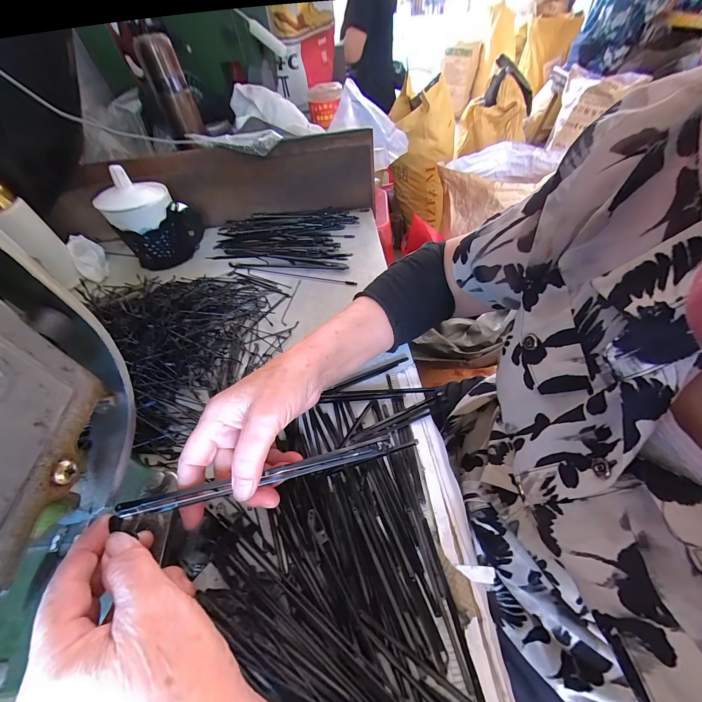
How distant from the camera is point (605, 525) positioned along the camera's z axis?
7.19 inches

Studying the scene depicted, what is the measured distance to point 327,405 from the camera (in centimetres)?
29.8

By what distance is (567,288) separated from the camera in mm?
218

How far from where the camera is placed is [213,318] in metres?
0.371

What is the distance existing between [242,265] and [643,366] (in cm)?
45.4

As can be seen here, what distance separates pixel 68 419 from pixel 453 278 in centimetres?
31.4

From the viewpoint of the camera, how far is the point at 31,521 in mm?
114

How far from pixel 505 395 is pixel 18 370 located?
29.9cm

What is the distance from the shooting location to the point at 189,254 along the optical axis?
478 mm

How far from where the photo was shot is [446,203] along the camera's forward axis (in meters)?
1.154

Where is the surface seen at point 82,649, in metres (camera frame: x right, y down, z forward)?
(-0.112, 0.125, 0.127)

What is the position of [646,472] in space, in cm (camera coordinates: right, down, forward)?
(15.5, 6.4, 15.9)

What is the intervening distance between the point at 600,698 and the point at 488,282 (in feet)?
1.127

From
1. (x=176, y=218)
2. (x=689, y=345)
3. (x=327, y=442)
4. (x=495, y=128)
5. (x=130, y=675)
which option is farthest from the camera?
(x=495, y=128)

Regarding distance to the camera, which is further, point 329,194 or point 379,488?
point 329,194

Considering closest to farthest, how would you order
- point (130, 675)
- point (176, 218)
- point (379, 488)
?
point (130, 675)
point (379, 488)
point (176, 218)

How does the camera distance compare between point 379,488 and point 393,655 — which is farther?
point 379,488

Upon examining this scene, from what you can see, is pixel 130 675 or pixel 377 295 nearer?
pixel 130 675

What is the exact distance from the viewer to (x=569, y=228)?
21.2cm

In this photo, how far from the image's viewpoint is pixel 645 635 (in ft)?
0.503

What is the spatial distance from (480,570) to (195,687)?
0.163 m

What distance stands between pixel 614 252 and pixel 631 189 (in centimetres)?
3.5

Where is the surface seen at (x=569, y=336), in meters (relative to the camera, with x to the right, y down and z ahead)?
(0.153, -0.010, 0.212)
